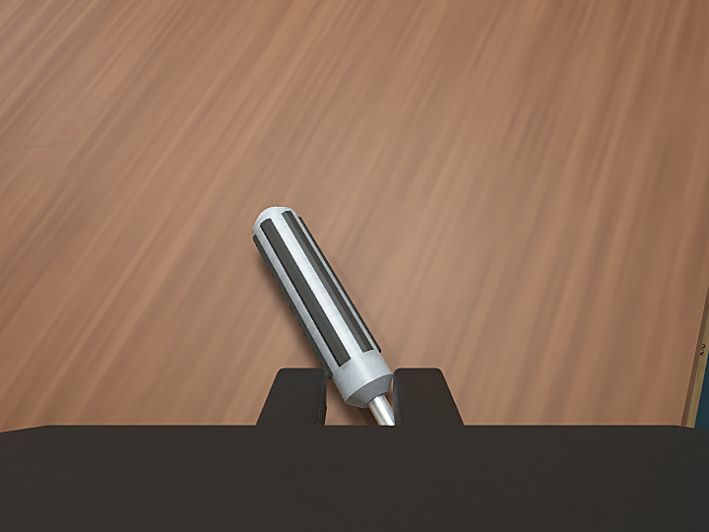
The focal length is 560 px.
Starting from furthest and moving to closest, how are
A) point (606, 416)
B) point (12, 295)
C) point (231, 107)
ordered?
point (231, 107), point (12, 295), point (606, 416)

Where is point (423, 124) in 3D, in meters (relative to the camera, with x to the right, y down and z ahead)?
(0.022, -0.045, 0.177)

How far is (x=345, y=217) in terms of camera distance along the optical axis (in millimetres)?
164

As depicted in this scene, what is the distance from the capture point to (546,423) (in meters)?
0.136

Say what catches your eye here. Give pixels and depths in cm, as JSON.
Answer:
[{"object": "screwdriver", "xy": [324, 311], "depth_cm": 13.7}]

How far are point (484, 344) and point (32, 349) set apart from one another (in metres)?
0.122

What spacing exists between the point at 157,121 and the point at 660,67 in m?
0.165

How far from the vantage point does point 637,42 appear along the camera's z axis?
186mm

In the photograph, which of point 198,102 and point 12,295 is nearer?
point 12,295

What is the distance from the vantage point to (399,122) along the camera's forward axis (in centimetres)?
17.8

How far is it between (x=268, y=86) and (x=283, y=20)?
0.031 metres

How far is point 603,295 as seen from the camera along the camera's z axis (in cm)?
15.0

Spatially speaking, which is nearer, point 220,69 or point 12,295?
point 12,295

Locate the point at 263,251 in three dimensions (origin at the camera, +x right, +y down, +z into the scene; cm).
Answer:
(-2.4, -0.4, 15.0)

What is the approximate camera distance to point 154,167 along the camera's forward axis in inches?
6.93

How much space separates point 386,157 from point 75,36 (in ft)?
0.412

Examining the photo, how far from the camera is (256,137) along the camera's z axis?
179 mm

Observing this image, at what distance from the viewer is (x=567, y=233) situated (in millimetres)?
158
